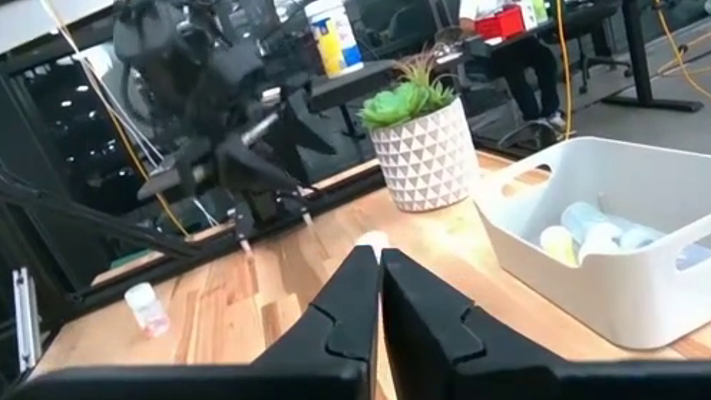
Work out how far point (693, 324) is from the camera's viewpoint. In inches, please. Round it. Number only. 12
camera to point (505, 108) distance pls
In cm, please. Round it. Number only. 337
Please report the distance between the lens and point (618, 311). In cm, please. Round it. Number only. 30
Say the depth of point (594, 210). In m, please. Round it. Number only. 0.46
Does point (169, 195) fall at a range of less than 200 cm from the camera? yep
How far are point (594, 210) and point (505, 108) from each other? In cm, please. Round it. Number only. 310
